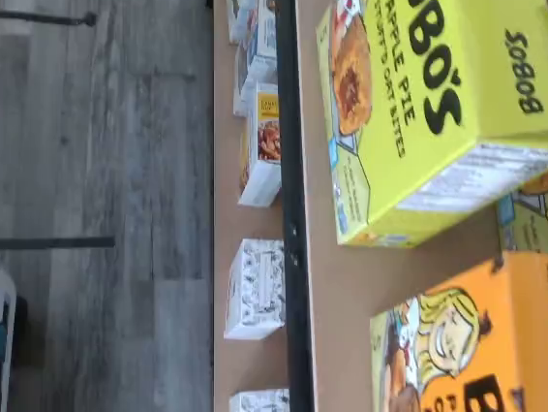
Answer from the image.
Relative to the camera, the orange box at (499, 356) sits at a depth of 196 mm.
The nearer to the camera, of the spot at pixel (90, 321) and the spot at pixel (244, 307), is the spot at pixel (244, 307).
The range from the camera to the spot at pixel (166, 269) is 1042 mm.
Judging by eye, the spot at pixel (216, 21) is 1170 mm from the camera.
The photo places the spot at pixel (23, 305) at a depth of 888 mm.
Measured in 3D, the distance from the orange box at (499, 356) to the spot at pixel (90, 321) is 894 mm.
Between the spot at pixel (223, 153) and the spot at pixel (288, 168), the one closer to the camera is the spot at pixel (288, 168).
